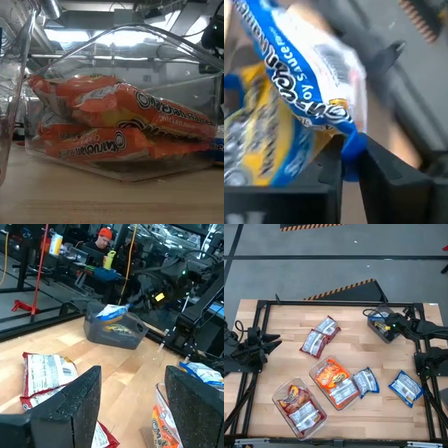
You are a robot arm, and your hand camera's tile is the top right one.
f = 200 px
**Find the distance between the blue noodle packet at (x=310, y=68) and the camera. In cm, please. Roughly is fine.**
10cm

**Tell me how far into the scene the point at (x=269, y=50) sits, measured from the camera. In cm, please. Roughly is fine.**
10cm

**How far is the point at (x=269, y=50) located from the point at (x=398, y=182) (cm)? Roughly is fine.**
9cm

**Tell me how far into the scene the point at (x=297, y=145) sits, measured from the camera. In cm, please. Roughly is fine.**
12cm

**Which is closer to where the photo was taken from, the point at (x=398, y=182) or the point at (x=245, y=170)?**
The point at (x=398, y=182)

